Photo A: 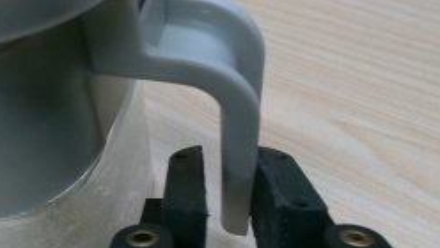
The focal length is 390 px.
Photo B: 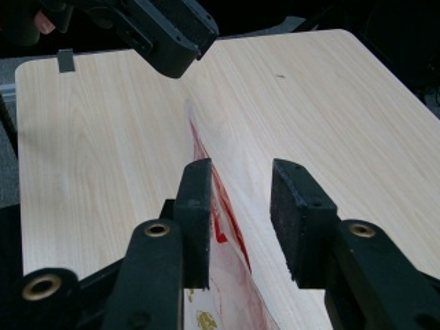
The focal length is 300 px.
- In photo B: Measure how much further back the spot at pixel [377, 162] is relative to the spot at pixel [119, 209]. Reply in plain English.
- My estimate is 92 millimetres.
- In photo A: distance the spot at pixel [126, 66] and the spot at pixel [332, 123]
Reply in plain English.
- I'd say 137 millimetres.
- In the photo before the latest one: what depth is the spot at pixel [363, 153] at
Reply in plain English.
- The spot at pixel [363, 153] sits about 176 millimetres away.
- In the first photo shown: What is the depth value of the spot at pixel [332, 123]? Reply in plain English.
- Around 187 millimetres.
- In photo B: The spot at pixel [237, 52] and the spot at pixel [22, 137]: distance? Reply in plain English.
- My estimate is 341 millimetres.
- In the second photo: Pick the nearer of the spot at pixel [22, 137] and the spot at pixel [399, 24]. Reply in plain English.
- The spot at pixel [22, 137] is nearer.
